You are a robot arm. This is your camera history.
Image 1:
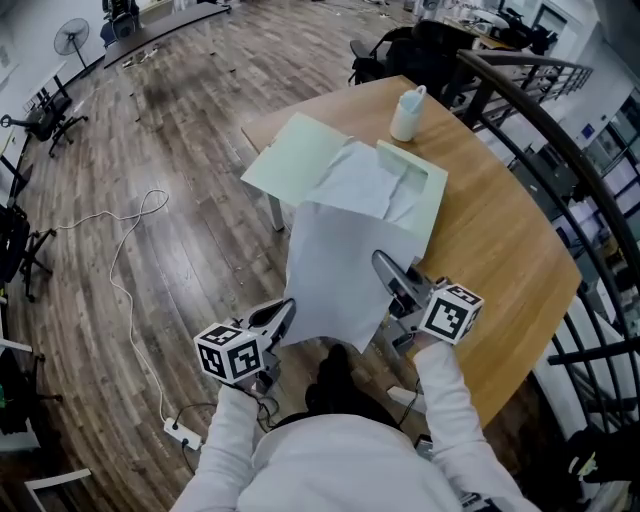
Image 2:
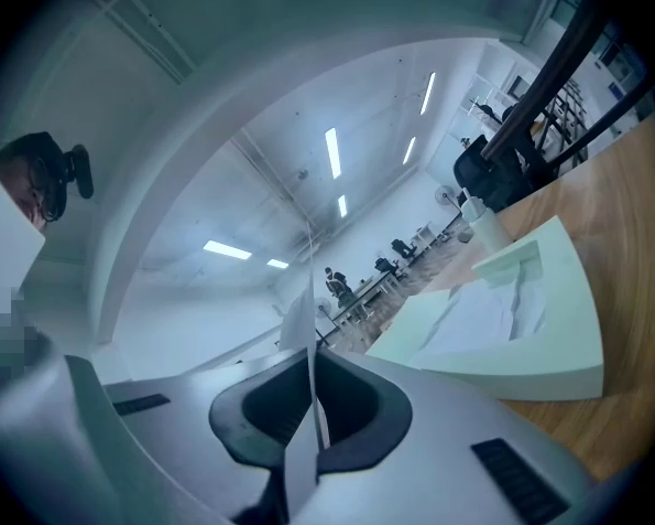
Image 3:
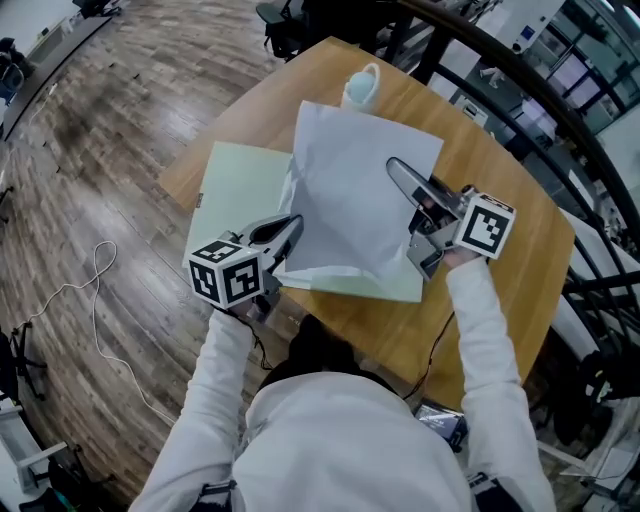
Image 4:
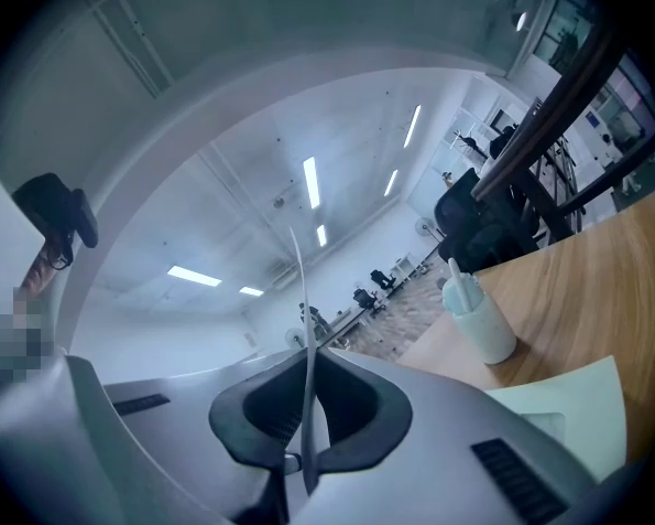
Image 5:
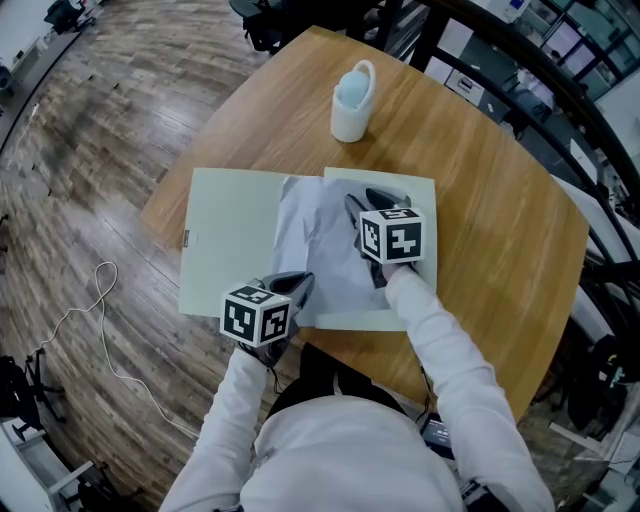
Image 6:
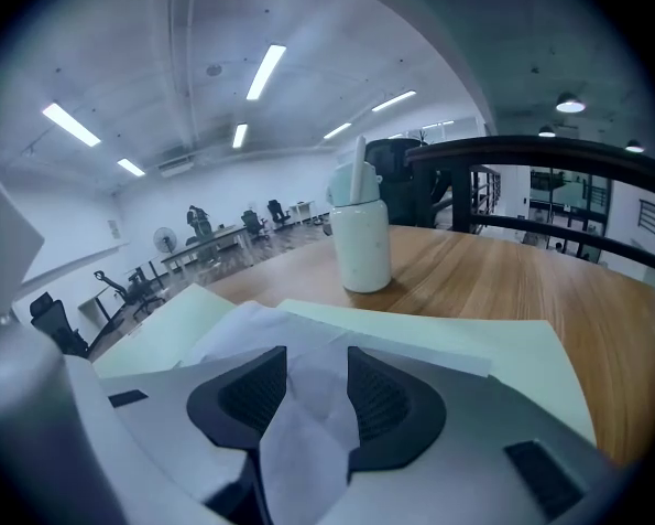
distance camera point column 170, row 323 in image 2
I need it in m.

Around 2.05 meters.

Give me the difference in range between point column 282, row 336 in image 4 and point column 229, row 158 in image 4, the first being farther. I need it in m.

Around 2.91 meters.

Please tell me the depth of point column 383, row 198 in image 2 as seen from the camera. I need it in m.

Around 5.55 meters.

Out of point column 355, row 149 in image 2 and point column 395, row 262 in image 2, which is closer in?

Point column 355, row 149 in image 2.

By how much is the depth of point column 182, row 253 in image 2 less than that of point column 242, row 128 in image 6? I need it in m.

0.45 meters.

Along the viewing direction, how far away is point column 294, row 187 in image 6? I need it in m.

Around 5.09 meters.

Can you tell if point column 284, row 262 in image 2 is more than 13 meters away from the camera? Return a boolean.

False

